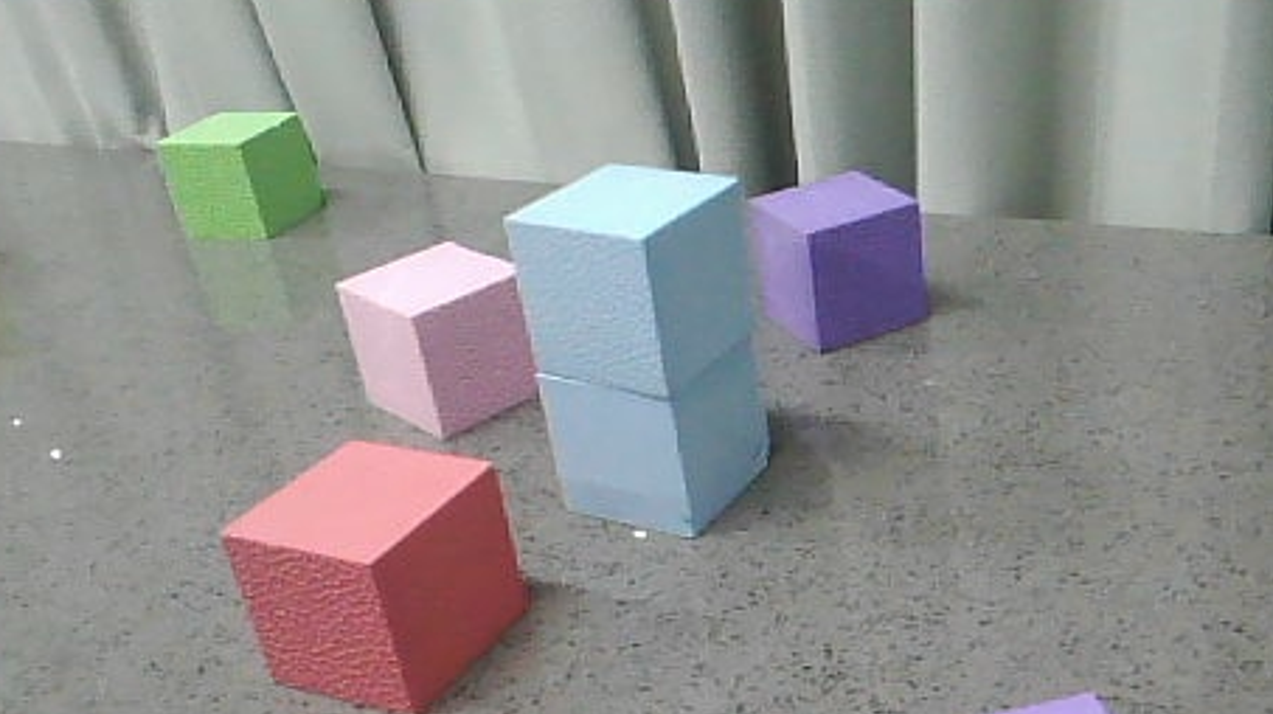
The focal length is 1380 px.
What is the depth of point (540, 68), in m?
0.864
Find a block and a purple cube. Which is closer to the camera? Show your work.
Block: at (375, 569), depth: about 41.6 cm
Purple cube: at (844, 274), depth: about 63.0 cm
Depths: 41.6 < 63.0
Closer to the camera: block
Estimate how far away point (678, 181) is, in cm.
50.3
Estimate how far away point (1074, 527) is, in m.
0.501
